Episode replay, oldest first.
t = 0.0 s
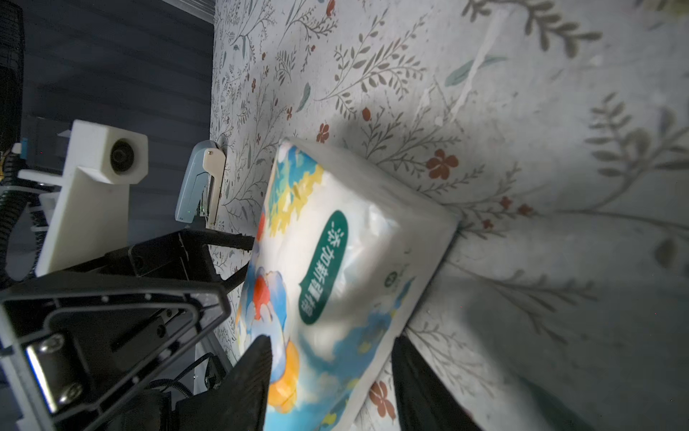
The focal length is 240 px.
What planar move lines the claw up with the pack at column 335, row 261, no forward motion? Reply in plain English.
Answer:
Before approaching the pack at column 335, row 261, the arm must first move 0 mm left and 37 mm up.
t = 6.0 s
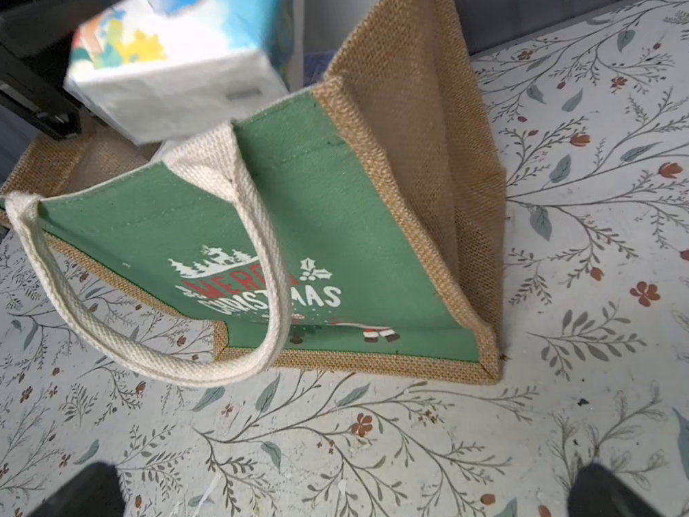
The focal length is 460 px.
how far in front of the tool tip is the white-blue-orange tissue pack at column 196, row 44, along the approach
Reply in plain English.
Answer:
The approach-axis offset between the TCP and the white-blue-orange tissue pack at column 196, row 44 is 131 mm.
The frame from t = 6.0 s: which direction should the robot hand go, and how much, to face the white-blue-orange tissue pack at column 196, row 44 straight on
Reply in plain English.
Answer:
The horizontal and vertical correction to target the white-blue-orange tissue pack at column 196, row 44 is 63 mm left and 67 mm up.
